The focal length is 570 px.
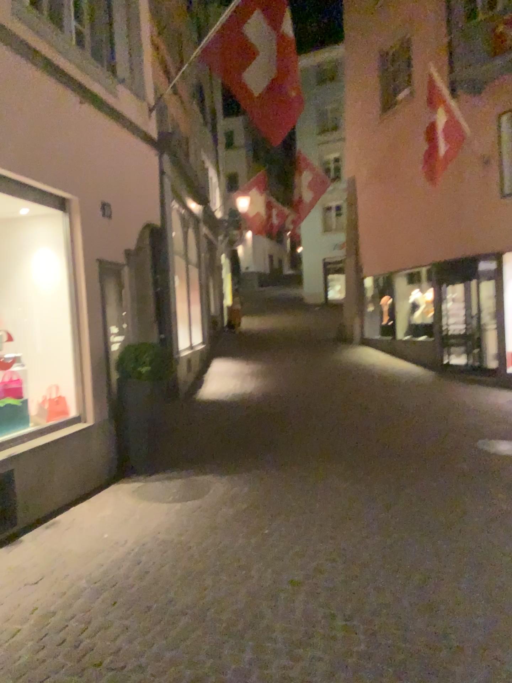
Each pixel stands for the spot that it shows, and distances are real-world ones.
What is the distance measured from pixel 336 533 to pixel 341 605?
0.94 meters

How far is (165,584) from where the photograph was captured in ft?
10.7

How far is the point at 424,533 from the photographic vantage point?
4.14 m

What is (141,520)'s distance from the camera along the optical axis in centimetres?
417

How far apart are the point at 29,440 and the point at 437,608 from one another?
3142mm

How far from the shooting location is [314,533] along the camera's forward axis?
13.3 ft

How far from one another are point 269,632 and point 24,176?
12.0ft

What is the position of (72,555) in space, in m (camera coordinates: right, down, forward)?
(-1.16, 1.40, 3.59)

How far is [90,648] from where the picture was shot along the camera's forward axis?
264 cm

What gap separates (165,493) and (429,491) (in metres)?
2.30

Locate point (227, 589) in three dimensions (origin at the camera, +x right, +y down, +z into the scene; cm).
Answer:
(-16, 146, 324)

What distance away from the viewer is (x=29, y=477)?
4.32 meters

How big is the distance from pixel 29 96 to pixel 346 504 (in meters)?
4.12

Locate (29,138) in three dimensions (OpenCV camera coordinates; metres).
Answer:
(-1.78, -1.54, 4.45)

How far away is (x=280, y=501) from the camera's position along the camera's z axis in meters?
4.60

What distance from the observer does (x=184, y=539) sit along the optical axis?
3869mm

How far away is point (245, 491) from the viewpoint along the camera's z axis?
480cm
